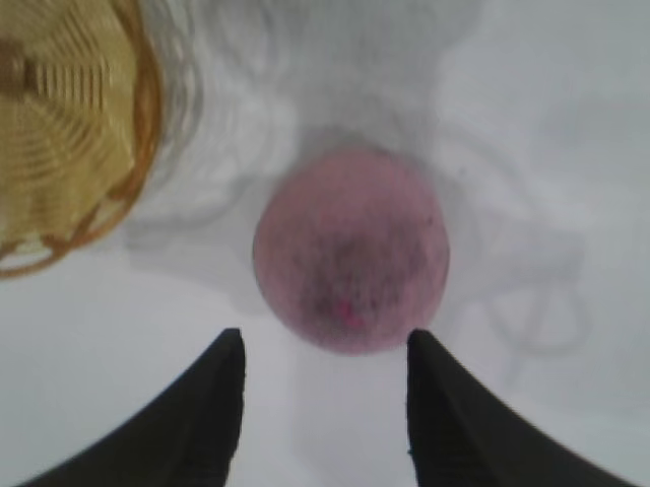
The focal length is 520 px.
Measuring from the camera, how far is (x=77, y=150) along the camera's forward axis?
0.590ft

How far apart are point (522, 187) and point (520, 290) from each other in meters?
0.041

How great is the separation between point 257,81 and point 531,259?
123mm

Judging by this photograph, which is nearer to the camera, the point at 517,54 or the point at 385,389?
the point at 517,54

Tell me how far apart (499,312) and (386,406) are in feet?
0.203

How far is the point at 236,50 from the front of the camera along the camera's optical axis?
0.607 ft

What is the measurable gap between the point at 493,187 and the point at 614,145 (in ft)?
0.145

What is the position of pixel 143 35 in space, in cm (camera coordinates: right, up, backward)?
(-6.4, 6.8, -18.2)

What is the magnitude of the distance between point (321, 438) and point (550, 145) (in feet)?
0.499

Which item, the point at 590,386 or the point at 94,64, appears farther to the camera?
the point at 590,386

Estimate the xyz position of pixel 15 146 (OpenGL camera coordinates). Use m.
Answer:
(-0.105, 0.029, -0.177)

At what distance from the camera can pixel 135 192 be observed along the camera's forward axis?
185 millimetres

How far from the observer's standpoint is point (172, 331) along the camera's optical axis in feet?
0.711

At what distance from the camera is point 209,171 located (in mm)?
197

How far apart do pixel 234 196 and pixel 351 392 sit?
9.6 cm

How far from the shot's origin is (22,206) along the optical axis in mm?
188

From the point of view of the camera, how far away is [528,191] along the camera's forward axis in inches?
7.64

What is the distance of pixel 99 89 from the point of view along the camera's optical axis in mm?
169

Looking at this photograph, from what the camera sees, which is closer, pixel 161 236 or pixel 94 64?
pixel 94 64

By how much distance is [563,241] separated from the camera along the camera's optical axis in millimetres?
199

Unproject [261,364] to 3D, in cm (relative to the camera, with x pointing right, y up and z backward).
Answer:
(-2.8, -5.6, -21.9)
